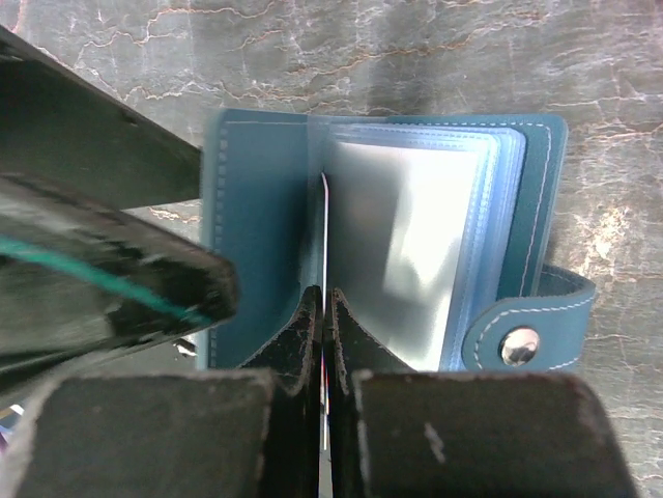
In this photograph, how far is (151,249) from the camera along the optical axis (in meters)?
0.067

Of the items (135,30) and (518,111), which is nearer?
(518,111)

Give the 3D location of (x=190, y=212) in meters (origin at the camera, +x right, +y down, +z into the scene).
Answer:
(-0.068, -0.019, 0.198)

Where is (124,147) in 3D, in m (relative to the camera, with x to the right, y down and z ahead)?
(-0.060, -0.030, 0.118)

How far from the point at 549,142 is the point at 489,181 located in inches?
0.71

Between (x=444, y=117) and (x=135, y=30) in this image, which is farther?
(x=135, y=30)

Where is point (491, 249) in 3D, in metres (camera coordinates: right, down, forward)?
(0.048, 0.000, 0.120)

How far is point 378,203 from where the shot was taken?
0.455 feet

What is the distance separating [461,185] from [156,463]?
0.112 m

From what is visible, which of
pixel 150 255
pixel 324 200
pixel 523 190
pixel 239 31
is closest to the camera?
pixel 150 255

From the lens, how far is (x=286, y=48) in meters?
0.162

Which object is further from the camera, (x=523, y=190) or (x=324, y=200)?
(x=324, y=200)

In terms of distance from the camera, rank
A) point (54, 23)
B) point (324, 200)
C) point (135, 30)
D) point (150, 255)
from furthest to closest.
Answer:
point (54, 23), point (135, 30), point (324, 200), point (150, 255)

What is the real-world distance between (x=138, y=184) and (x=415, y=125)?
0.293 ft

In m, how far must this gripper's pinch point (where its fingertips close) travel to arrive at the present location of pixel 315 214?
0.032

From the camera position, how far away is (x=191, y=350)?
21.5 cm

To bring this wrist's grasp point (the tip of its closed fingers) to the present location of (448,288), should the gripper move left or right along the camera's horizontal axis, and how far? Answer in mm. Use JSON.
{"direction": "right", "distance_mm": 40}

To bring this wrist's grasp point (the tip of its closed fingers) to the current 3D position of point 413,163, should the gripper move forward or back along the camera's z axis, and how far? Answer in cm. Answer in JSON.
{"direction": "back", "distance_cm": 2.0}

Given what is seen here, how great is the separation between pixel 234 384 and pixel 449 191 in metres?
0.105

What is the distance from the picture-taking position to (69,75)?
10.9cm

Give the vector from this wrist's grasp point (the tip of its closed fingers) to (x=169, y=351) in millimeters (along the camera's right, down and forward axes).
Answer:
(-86, 38, 72)

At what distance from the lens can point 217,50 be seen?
175mm

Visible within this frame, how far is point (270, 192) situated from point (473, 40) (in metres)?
0.084

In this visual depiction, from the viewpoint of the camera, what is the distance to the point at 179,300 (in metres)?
0.072

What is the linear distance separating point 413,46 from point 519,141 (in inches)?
2.20

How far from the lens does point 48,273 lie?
61 millimetres

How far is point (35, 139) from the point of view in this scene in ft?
0.359
